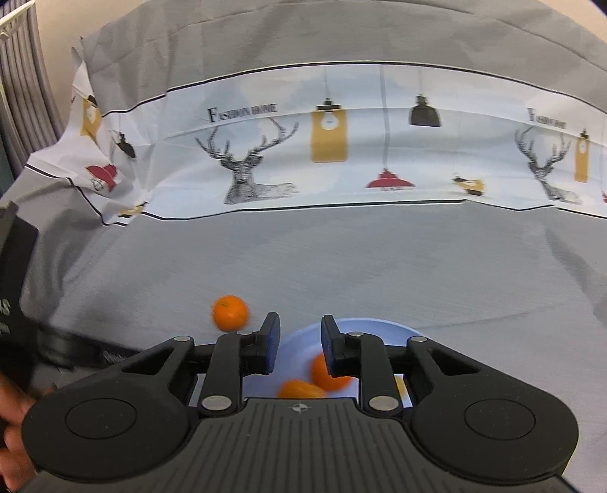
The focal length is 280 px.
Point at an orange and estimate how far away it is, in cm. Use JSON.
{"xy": [230, 312], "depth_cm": 27.8}
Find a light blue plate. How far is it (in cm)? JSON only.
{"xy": [300, 346], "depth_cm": 24.8}
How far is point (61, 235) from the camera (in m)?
0.329
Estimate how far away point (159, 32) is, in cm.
37.3
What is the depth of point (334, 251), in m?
0.353
